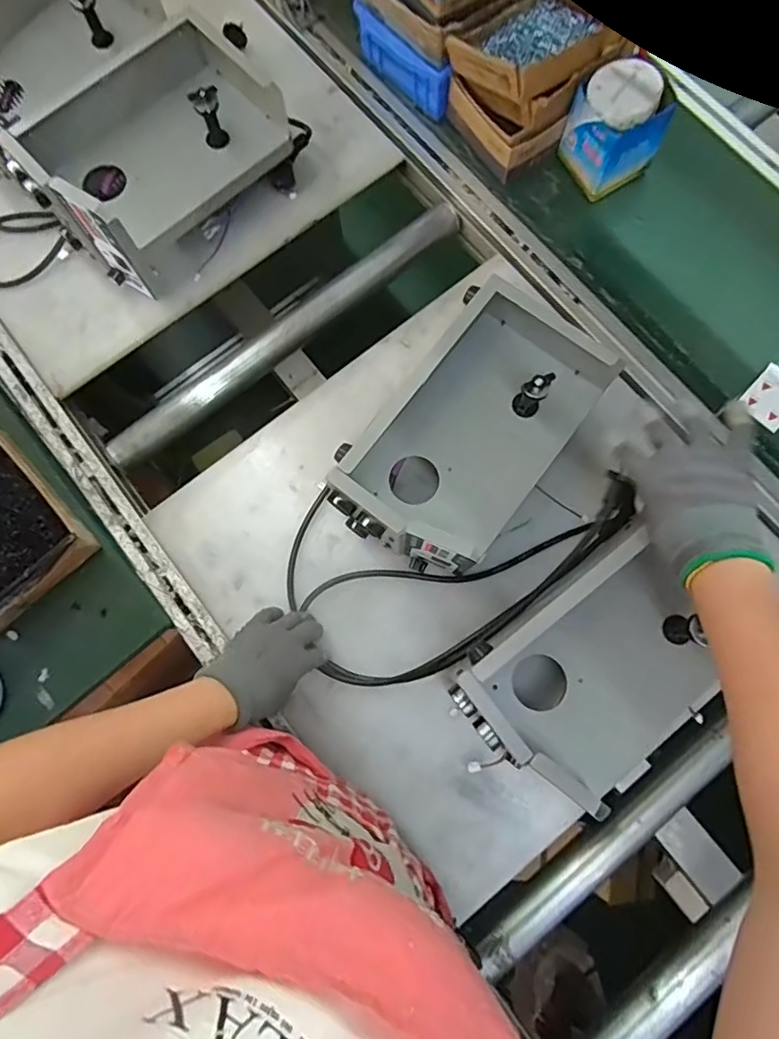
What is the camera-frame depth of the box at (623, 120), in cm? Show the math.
Opposite edges: (561, 161), (671, 87)
True span parallel to the image plane: about 17.2 cm
Apparent span = sqrt((671 - 561)^2 + (161 - 87)^2) = 133 px
Focal length: about 550 px
Distance = focal length * true span / apparent span = 550 * 17.2 / 133 = 71.1 cm
